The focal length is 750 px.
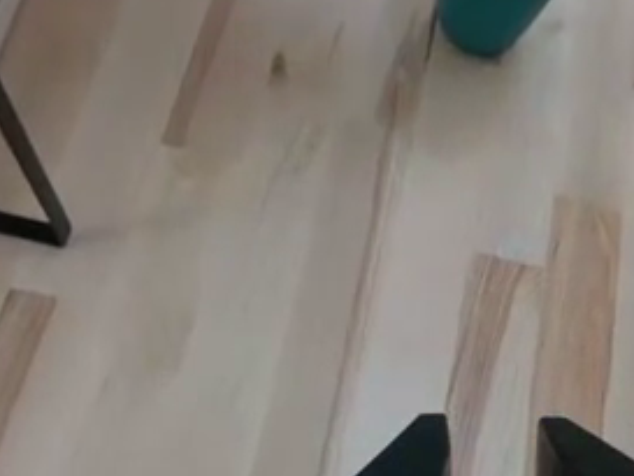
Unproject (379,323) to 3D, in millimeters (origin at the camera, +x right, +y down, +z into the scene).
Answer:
(33, 45, 387)

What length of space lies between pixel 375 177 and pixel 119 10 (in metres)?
0.17

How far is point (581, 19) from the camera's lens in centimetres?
48.6

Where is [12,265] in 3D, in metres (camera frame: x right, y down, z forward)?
(-0.145, 0.015, 0.388)

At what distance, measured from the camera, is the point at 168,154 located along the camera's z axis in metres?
0.42

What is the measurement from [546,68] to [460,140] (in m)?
0.08

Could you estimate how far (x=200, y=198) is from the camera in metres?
0.41

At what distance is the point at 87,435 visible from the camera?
35.5 cm

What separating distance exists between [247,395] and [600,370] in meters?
0.19

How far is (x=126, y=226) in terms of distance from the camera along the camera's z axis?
401 mm

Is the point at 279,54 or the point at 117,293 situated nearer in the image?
the point at 117,293

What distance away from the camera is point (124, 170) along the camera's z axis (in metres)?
0.41

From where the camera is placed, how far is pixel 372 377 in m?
0.38

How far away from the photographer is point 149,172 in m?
0.41

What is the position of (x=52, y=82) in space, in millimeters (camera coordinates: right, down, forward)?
(-138, -81, 434)

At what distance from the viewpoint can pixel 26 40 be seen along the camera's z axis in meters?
0.44

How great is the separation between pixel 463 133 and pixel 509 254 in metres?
0.08

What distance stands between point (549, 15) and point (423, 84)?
0.348ft

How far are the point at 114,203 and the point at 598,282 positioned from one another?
0.860ft

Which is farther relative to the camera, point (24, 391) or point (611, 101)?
point (611, 101)

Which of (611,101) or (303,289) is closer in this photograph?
(303,289)
